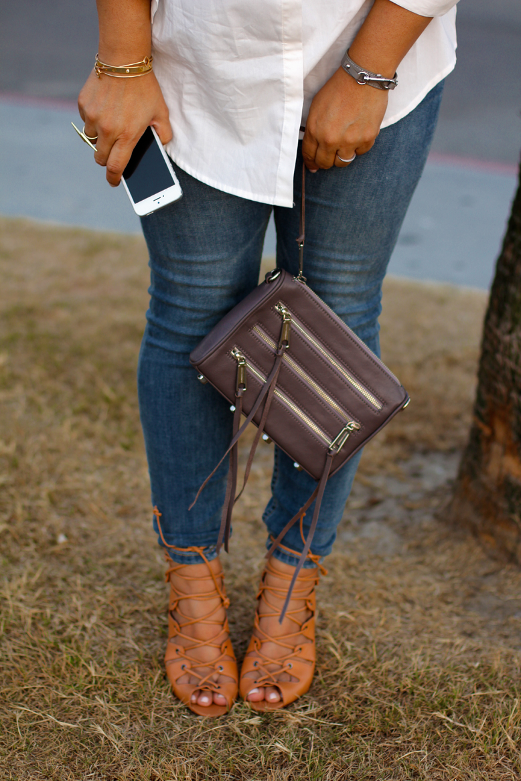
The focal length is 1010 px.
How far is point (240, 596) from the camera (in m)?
1.519
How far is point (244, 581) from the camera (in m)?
1.550
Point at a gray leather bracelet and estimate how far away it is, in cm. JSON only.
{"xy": [367, 75], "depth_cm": 109.7}
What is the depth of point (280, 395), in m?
1.245
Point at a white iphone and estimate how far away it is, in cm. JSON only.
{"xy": [150, 176], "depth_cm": 115.9}
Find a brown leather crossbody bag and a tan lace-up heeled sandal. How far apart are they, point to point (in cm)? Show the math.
Brown leather crossbody bag: pixel (296, 383), depth ≈ 124.2 cm
Tan lace-up heeled sandal: pixel (218, 641), depth ≈ 134.9 cm
Offset in the image plane ≈ 35.9 cm
Depth offset = 134.9 − 124.2 = 10.7 cm
Total distance = √(offset in the image plane² + depth offset²) = √(35.9² + 10.7²) = 37.5 cm
